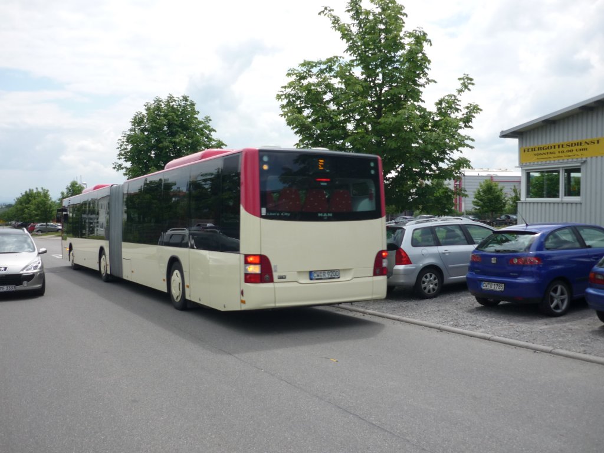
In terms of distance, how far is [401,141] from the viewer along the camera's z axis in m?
15.2

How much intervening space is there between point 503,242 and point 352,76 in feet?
24.7

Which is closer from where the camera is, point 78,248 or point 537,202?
point 537,202

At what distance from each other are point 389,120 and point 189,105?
80.9ft

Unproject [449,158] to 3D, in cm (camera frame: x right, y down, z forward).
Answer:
(422, -195, 1652)

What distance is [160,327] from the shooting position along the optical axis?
380 inches

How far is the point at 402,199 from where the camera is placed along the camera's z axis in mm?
16859

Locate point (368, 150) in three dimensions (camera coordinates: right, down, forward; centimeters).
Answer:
(178, -205, 1551)

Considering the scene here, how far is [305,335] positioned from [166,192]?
5.26 meters

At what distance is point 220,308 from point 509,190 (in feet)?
239

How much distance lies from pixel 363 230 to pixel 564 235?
3730 mm

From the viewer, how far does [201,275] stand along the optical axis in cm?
1027

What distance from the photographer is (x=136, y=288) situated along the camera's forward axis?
16.0 meters

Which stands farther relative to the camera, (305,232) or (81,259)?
(81,259)

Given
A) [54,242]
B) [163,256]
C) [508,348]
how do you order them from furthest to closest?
[54,242] > [163,256] > [508,348]

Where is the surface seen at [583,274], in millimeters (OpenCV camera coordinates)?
(4961, 848, 10203)

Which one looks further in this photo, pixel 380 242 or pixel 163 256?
pixel 163 256

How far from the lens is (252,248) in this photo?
28.6 ft

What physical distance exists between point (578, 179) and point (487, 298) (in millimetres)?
7208

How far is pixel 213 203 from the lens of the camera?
9.85 m

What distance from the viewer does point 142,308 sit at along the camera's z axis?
11.9 metres

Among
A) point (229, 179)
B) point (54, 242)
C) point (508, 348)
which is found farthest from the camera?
point (54, 242)

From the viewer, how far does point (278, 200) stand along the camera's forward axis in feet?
29.3
